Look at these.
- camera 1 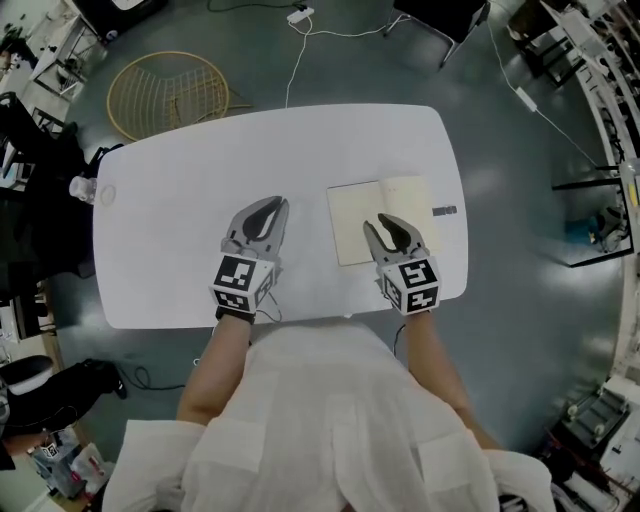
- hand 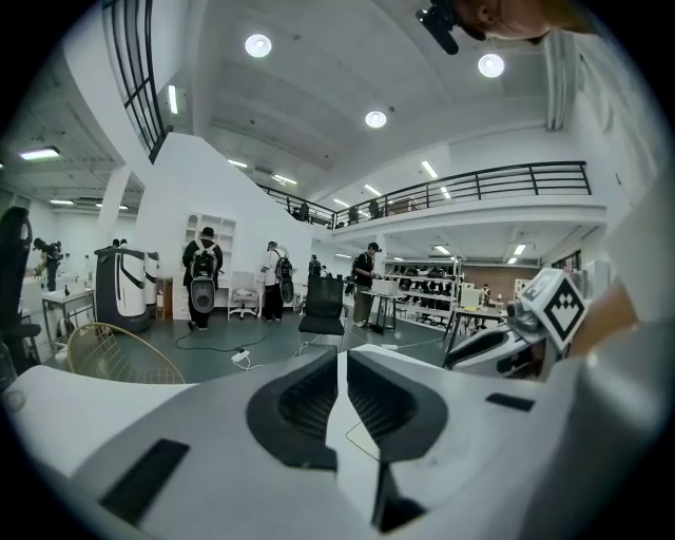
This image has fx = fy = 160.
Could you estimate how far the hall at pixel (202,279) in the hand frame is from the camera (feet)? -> around 5.6 ft
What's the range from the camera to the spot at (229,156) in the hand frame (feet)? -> around 17.0 ft
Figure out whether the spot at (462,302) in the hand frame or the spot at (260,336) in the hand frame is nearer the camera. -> the spot at (462,302) in the hand frame
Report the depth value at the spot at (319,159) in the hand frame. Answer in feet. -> around 18.9 ft
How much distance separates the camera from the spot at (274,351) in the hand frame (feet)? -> around 6.0 ft
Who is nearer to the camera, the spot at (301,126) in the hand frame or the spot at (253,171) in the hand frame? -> the spot at (301,126) in the hand frame
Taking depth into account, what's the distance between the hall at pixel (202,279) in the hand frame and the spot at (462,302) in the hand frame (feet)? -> around 11.5 ft
